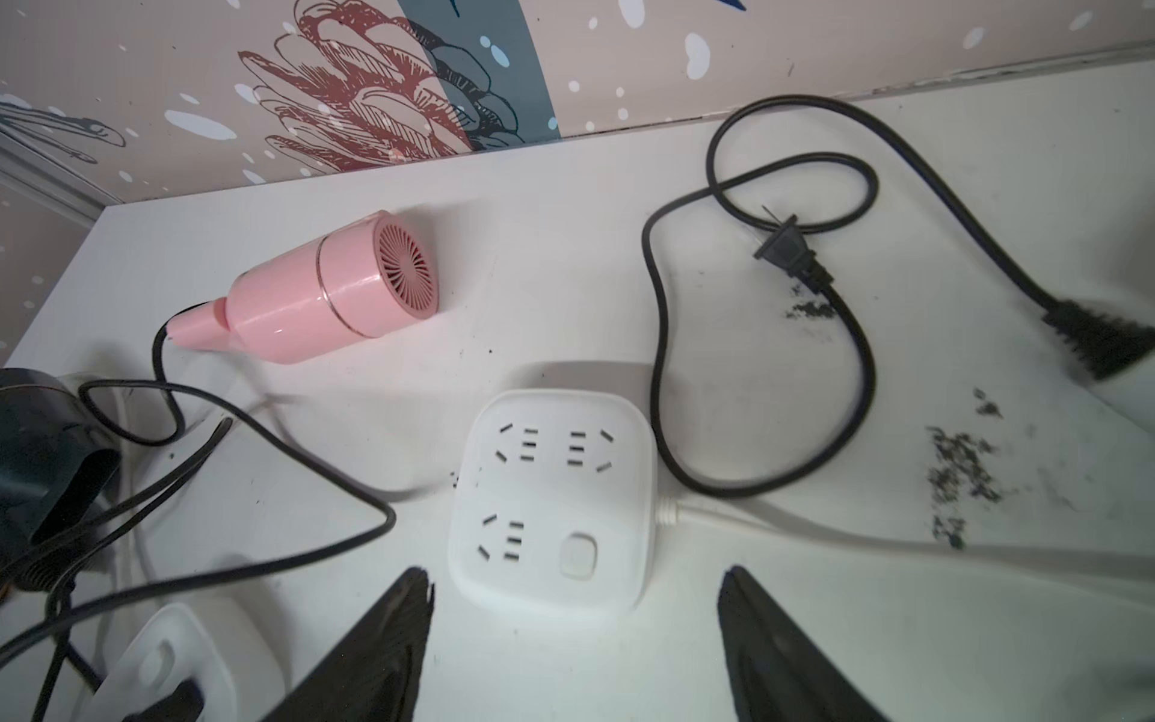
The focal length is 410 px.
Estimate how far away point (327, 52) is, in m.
0.32
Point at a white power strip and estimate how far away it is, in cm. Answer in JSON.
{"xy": [551, 530], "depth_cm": 18.6}
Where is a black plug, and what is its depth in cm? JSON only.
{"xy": [784, 249], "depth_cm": 22.0}
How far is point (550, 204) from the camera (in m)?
0.30
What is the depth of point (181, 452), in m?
0.31
